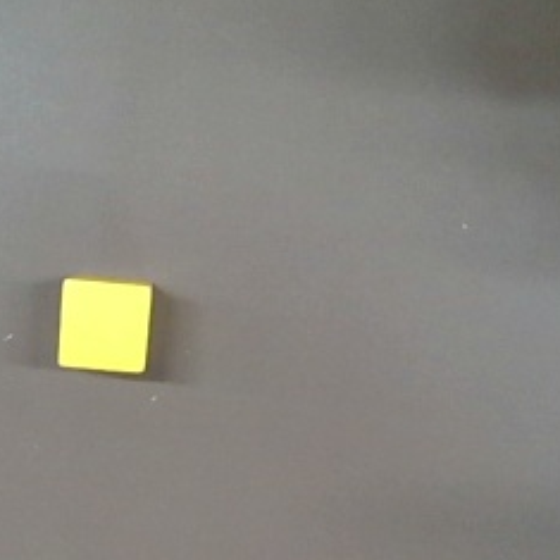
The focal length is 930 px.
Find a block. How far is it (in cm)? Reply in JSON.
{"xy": [108, 313], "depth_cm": 51.9}
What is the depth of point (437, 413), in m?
0.57
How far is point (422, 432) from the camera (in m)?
0.57
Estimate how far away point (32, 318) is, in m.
0.57
